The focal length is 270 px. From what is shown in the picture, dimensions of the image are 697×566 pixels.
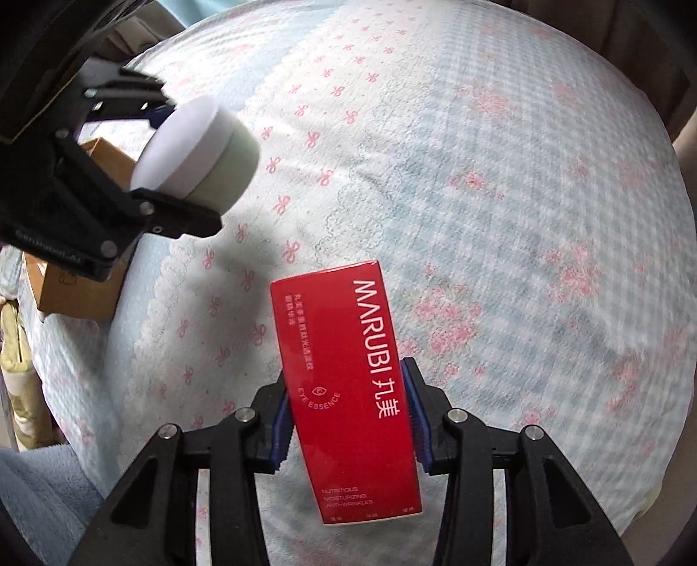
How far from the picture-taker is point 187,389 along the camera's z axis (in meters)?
0.172

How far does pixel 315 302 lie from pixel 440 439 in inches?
2.41

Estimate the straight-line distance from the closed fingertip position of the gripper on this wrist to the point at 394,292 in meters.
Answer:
0.056

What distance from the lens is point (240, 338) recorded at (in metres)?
0.170

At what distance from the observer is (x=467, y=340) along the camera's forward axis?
0.490ft

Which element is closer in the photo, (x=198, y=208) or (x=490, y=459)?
(x=490, y=459)

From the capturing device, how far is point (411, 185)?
0.172 meters

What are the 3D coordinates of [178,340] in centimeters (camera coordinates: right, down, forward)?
(-13.1, 3.8, 17.8)

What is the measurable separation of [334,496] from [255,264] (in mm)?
149

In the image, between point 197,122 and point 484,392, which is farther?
point 484,392

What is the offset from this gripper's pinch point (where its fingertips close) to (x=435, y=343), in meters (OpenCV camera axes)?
(0.052, -0.006, 0.023)

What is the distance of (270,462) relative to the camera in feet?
0.207

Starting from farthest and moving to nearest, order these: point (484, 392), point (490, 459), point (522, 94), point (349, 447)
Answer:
1. point (522, 94)
2. point (484, 392)
3. point (349, 447)
4. point (490, 459)

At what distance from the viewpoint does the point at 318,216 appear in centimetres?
17.8

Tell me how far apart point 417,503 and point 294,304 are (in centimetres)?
9.2

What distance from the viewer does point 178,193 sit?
10.7 cm

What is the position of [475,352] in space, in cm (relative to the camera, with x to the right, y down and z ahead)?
(7.8, 3.6, 14.7)

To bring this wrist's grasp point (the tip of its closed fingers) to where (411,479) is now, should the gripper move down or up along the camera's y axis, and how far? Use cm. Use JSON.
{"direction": "down", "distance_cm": 3.2}

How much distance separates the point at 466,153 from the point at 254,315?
19.4 cm

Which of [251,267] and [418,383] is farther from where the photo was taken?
[251,267]

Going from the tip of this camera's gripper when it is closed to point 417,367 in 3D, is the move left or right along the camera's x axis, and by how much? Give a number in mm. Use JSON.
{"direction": "right", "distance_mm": 28}

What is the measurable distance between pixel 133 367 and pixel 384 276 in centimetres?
23.8

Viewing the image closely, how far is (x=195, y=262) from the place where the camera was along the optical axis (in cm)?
18.7

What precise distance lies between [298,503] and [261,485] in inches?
1.18

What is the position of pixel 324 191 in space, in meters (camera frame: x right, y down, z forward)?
(-0.016, -0.071, 0.181)

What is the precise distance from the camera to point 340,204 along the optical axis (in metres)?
0.177

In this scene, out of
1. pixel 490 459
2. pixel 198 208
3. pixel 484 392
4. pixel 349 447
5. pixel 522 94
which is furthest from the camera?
pixel 522 94
